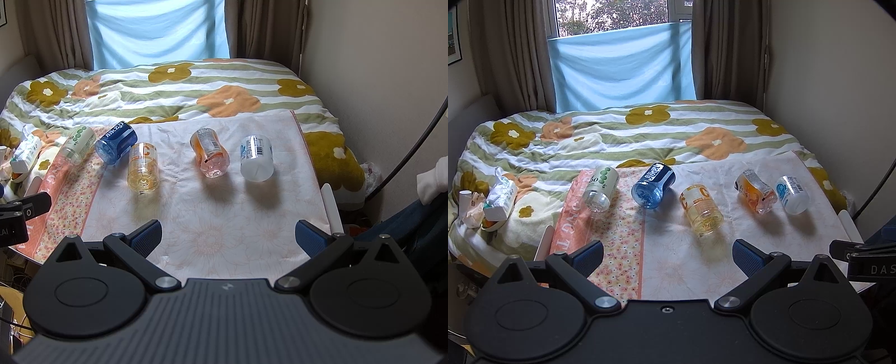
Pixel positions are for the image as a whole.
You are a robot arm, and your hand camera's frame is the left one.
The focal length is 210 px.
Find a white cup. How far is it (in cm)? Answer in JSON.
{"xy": [257, 162], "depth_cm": 35.6}
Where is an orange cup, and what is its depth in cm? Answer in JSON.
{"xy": [210, 152], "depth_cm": 36.0}
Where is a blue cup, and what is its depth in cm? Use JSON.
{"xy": [116, 142], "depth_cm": 38.9}
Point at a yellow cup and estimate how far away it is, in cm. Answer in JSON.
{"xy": [143, 171], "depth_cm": 33.8}
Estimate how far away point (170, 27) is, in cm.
125.3
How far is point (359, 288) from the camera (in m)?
0.046
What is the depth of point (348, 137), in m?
0.921
